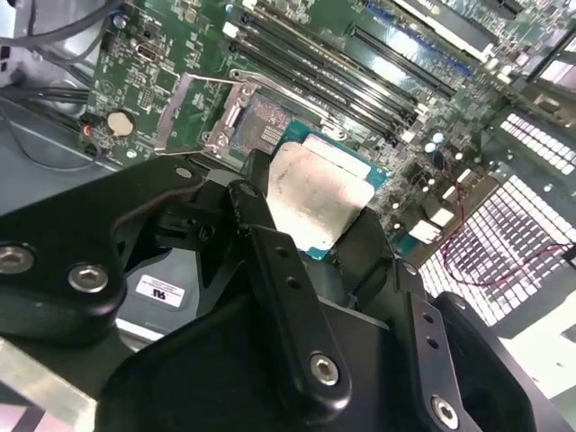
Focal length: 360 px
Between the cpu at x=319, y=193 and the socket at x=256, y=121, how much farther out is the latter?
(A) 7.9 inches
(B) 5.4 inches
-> B
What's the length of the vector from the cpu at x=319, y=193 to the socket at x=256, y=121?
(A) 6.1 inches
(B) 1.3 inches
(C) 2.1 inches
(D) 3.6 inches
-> A
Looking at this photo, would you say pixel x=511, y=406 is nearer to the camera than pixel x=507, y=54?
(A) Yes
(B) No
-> A
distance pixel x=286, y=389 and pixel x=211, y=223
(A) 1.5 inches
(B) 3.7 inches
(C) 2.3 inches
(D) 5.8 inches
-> C
